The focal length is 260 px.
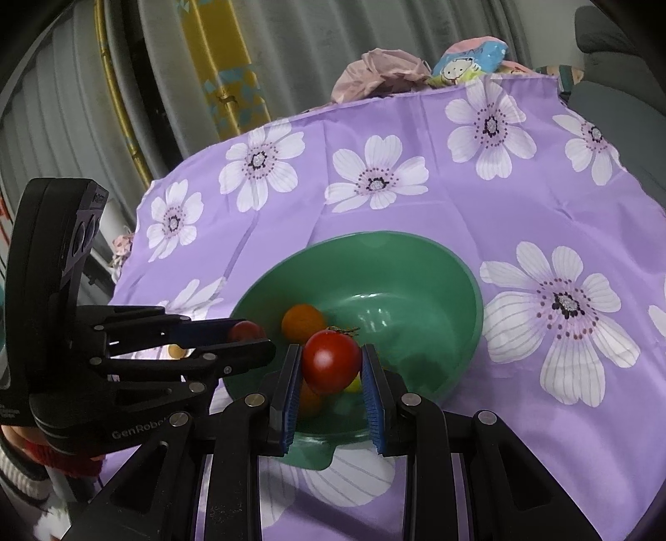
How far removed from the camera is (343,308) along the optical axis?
27.3 centimetres

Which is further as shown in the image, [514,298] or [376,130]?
[376,130]

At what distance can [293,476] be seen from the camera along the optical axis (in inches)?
6.15

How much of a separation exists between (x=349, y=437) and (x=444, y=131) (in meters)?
0.604

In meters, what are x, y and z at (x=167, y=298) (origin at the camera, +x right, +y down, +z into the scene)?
(-0.324, 0.024, 0.433)

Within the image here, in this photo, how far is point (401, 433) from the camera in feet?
0.222

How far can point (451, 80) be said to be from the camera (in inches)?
15.67

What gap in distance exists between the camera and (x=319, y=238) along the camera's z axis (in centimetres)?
41.5

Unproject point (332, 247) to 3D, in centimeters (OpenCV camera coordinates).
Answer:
(0.1, -4.0, 26.5)

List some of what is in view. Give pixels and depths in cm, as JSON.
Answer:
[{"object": "red tomato", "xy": [331, 360], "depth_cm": 10.4}]

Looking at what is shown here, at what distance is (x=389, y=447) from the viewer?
6.5cm

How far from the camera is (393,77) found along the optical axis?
416 millimetres

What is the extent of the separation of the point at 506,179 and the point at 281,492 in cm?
63.7

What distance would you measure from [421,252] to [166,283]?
517mm

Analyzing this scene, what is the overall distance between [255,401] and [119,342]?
11.0 centimetres

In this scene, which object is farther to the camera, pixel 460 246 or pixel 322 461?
pixel 460 246

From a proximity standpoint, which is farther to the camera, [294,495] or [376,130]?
[376,130]

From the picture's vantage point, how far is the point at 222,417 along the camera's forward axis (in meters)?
0.066
